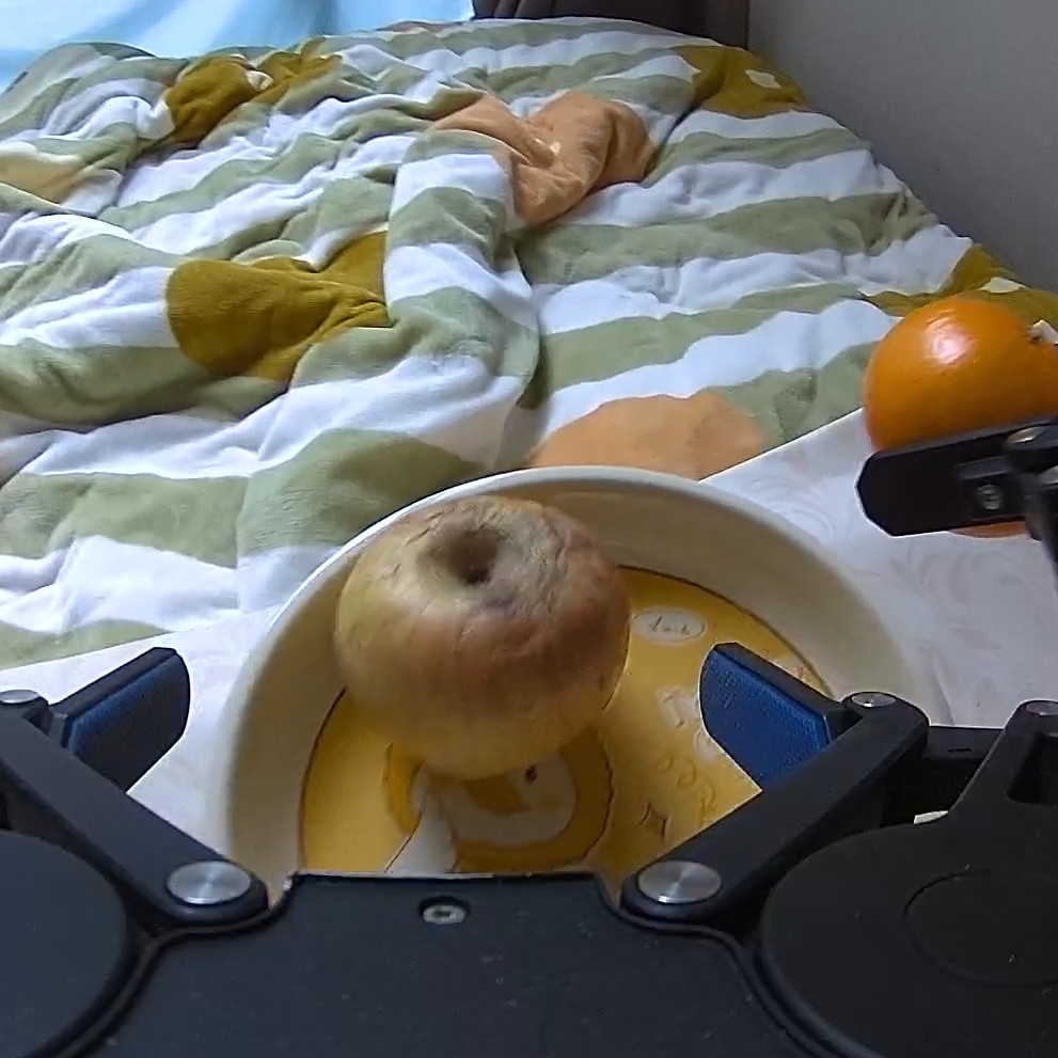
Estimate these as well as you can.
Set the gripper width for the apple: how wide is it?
Approx. 6.9 centimeters.
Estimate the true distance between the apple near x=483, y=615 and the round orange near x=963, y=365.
Approx. 11.6 centimeters.
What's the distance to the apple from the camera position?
Approx. 17.0 centimeters.
